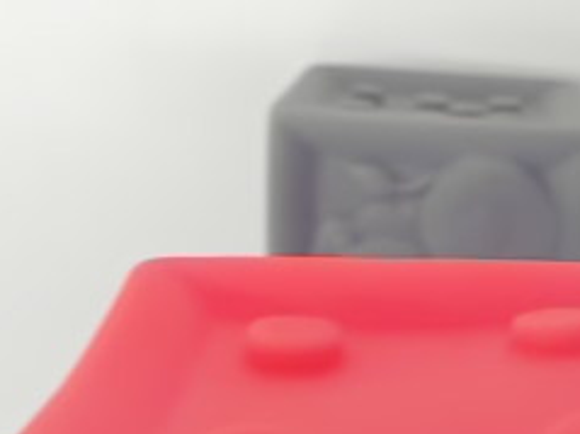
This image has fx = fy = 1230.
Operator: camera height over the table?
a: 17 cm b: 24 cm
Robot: b
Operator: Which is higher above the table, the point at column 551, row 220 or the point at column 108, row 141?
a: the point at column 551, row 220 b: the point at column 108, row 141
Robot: a
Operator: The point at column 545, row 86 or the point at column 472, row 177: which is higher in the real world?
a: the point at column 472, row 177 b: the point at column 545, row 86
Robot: a
